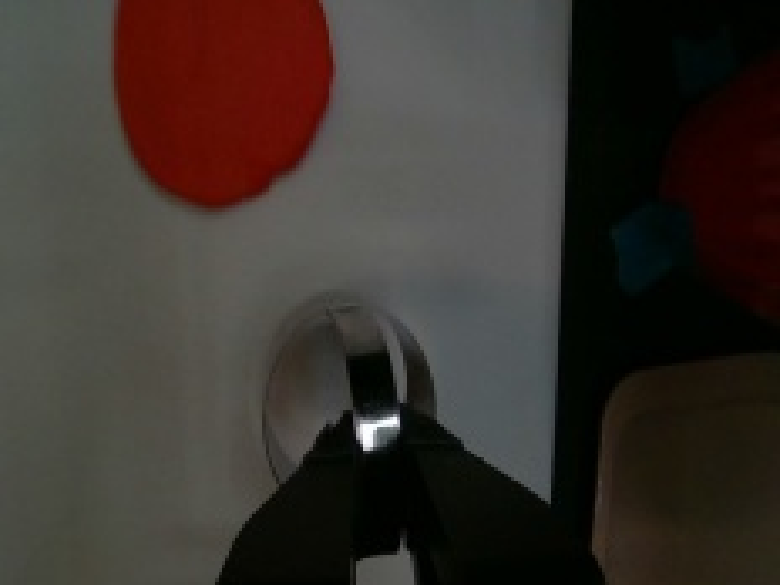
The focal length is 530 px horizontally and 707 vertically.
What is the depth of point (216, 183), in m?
0.208
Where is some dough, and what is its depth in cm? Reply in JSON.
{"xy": [223, 72], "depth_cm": 20.2}
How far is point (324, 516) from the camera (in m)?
0.090
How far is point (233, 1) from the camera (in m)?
0.198
